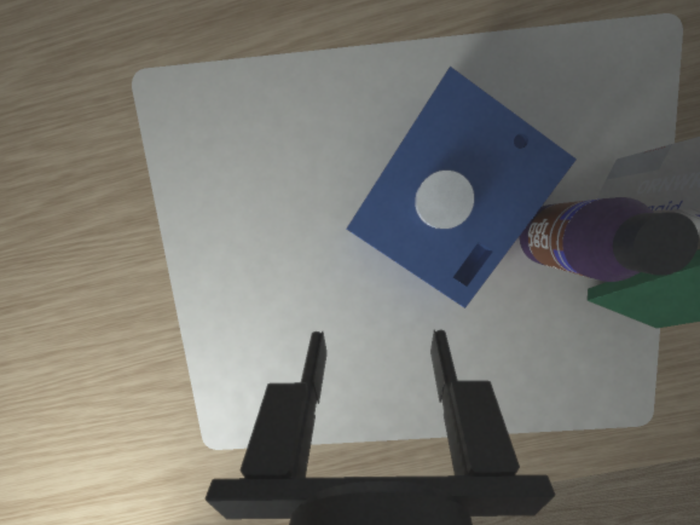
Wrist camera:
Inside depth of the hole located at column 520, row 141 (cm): 0.4 cm
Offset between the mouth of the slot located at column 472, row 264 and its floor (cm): 1.4 cm
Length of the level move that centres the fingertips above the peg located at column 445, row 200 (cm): 8.5 cm
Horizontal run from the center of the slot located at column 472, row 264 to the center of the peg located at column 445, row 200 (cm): 4.9 cm
